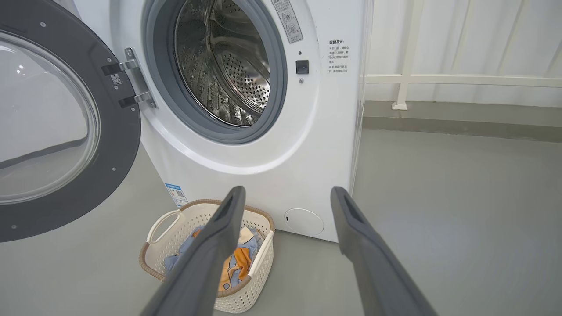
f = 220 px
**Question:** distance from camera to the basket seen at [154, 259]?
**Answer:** approx. 479 millimetres

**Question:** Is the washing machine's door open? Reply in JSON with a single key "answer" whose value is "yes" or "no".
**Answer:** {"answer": "yes"}

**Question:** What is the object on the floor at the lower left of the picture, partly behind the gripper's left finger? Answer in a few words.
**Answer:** A laundry basket

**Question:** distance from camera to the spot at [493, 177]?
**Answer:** approx. 695 millimetres

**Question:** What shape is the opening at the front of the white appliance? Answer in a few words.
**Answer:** Round

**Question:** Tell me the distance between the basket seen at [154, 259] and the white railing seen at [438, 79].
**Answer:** approx. 1217 millimetres

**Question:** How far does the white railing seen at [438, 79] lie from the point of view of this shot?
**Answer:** approx. 924 millimetres

